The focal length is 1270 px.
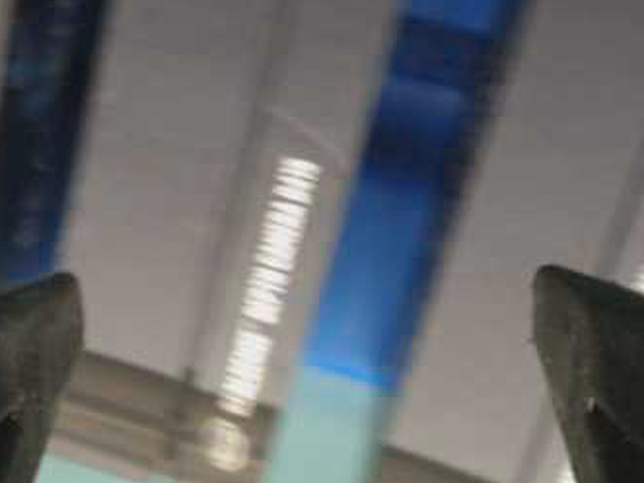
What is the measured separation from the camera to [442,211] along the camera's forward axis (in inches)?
11.82

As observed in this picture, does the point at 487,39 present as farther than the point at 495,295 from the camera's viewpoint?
Yes

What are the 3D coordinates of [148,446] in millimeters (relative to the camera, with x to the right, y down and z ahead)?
(-38, 45, 279)

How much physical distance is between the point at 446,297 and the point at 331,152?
39mm

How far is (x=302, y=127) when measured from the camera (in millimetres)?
252

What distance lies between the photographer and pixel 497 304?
0.857 feet

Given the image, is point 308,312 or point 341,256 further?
point 341,256

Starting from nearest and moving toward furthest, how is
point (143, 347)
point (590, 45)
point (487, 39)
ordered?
1. point (590, 45)
2. point (143, 347)
3. point (487, 39)

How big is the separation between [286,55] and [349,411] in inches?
5.68

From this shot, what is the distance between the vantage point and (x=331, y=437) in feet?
1.179

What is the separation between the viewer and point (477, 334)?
0.264m

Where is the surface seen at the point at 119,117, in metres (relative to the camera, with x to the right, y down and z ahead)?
(-0.041, -0.025, 0.256)

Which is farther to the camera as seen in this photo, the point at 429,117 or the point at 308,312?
the point at 429,117

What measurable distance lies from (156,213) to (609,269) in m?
0.093

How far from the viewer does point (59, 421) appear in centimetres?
27.9

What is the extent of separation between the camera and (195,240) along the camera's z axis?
263mm

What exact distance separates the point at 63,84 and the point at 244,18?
81 mm

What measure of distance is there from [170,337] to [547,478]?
0.284 feet

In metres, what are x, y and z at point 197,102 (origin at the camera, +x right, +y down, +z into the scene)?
(-0.025, -0.028, 0.253)

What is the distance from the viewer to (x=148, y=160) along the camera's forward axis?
0.258 m

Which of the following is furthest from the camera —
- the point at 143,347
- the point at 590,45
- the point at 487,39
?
the point at 487,39

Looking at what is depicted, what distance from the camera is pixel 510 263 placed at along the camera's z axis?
0.258 m

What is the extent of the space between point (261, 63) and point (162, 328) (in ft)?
0.202
